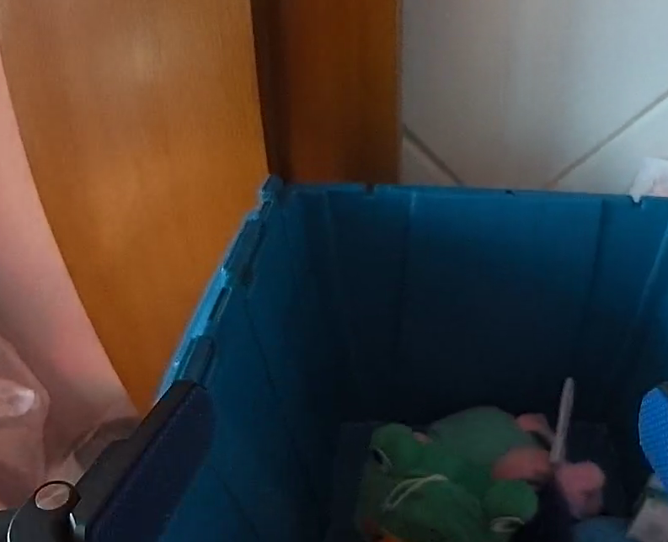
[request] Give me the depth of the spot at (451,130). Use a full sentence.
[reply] The spot at (451,130) sits 588 millimetres from the camera.
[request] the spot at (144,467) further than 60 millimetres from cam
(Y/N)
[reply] Y
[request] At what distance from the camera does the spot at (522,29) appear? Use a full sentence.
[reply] From the viewpoint of this photo, the spot at (522,29) is 496 millimetres away.
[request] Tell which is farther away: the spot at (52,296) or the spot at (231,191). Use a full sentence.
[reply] Of the pair the spot at (52,296) and the spot at (231,191), the one farther out is the spot at (52,296).
